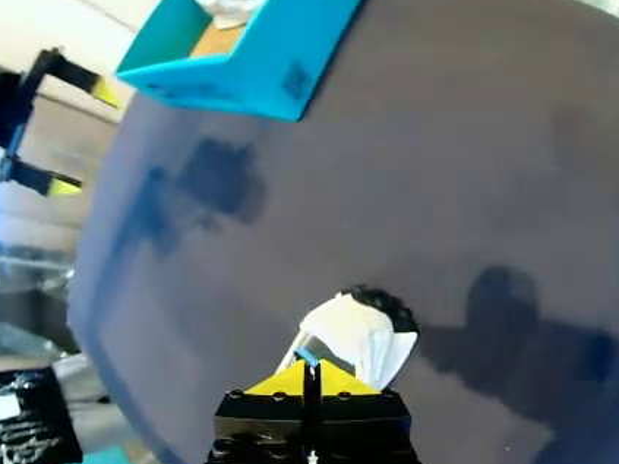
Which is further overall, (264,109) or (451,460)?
(264,109)

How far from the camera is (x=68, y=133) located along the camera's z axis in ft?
4.27

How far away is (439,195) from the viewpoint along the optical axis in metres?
0.28

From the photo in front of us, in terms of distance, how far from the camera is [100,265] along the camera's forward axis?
592mm

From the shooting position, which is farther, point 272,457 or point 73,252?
point 73,252

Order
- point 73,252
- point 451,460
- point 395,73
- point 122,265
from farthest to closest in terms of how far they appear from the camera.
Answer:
1. point 73,252
2. point 122,265
3. point 395,73
4. point 451,460

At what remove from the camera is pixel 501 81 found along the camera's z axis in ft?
0.87

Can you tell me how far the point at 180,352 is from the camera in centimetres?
41.7

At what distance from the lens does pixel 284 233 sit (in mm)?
362

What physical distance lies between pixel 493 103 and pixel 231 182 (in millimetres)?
346

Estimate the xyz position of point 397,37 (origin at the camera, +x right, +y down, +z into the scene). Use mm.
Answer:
(113, -256, 333)

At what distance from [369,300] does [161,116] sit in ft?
1.80

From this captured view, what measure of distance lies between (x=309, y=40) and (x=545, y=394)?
0.47m

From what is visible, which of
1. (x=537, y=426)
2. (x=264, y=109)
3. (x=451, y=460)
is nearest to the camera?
(x=537, y=426)

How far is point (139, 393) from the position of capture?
1.517 ft

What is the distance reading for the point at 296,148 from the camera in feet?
1.23

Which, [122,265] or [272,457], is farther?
[122,265]

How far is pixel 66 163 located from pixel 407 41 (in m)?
1.88

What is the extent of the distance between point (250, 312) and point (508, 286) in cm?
29.0

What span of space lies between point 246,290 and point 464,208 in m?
0.27

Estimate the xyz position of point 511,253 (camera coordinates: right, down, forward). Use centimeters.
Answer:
(18.8, 1.8, 24.3)

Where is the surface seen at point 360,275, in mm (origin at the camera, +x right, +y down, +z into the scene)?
(52, 45, 310)

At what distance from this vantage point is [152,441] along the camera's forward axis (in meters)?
0.43
